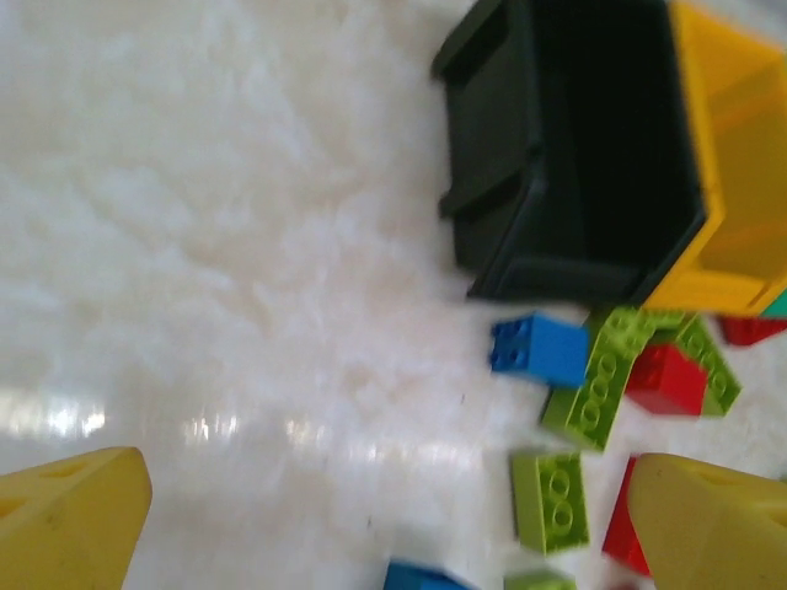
Is the blue lego at (539,348) over to the right of my hand?

yes

The blue lego at (539,348) is fixed in place; which horizontal direction should the red lego at (664,379) be shifted to reach it?

left

